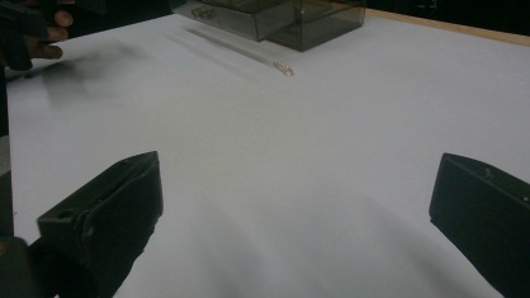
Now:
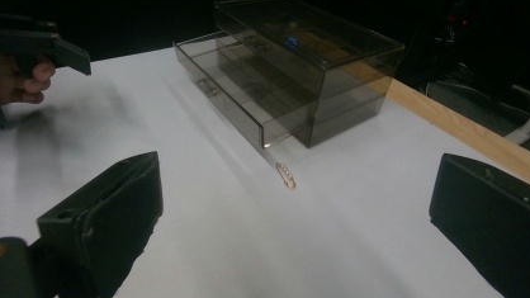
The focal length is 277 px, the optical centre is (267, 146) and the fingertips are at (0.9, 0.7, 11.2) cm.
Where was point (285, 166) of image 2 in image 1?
[282, 62]
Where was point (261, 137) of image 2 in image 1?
[255, 27]
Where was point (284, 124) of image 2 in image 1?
[274, 19]
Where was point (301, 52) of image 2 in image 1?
out of view
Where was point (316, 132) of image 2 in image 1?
[305, 33]
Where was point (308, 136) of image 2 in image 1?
[299, 39]
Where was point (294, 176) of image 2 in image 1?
[291, 67]
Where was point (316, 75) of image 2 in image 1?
out of view
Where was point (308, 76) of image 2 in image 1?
out of view
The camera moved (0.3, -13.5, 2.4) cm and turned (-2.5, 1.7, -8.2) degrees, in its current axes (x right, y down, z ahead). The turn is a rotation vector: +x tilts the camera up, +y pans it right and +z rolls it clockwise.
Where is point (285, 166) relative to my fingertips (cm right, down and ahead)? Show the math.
Match in image 1: (282, 62)
Lens distortion: small
With the camera's turn undone = (282, 62) rotated by (2.5, -1.7, 8.2) degrees = (287, 51)
Parallax in y = 51 - 166 = -115 px
Pixels from centre = 51 - 146 = -95 px
Depth = (focal length * move down - pixels from centre * move ahead) / parallax = (277 * (-13.5) - (-95) * 2.4) / (-115) = (-3739.5 - (-228)) / (-115) = -3511.5 / (-115) = 30.5 cm
Right of the camera = (x - centre x) * depth / focal length = (285 - 267) * 30.5 / 277 = 2.0 cm
Down from the camera = (y - centre y) * depth / focal length = (166 - 146) * 30.5 / 277 = 2.2 cm
From the fingertips = (right, down, depth) - fingertips = (2.0, 2.2, 30.5) - (0.9, 0.7, 11.2) = (1.1, 1.5, 19.3) cm
Would closing now pinch that exact spot? no
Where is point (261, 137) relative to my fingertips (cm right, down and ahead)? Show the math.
Match in image 1: (255, 27)
Lens distortion: small
With the camera's turn undone = (255, 27) rotated by (2.5, -1.7, 8.2) degrees = (265, 11)
Parallax in y = 11 - 137 = -126 px
Pixels from centre = 11 - 146 = -135 px
Depth = (focal length * move down - pixels from centre * move ahead) / parallax = (277 * (-13.5) - (-135) * 2.4) / (-126) = (-3739.5 - (-324)) / (-126) = -3415.5 / (-126) = 27.1 cm
Right of the camera = (x - centre x) * depth / focal length = (261 - 267) * 27.1 / 277 = -0.6 cm
Down from the camera = (y - centre y) * depth / focal length = (137 - 146) * 27.1 / 277 = -0.9 cm
From the fingertips = (right, down, depth) - fingertips = (-0.6, -0.9, 27.1) - (0.9, 0.7, 11.2) = (-1.5, -1.6, 15.9) cm
Would closing now pinch that exact spot? no
